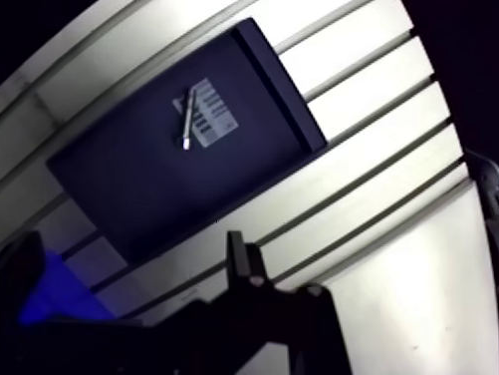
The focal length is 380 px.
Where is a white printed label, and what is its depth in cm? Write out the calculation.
Pixel: (213, 123)
Opposite edges: (195, 98), (221, 137)
Size in the image = √((221 − 195)² + (137 − 98)²) = 47 px
Actual size ≈ 4.0 cm
Depth = focal length × actual size ÷ size in the image = 380 × 4.0 ÷ 47 = 32.3 cm
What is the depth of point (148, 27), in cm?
29.5
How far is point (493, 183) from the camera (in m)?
0.34
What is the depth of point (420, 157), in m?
0.34
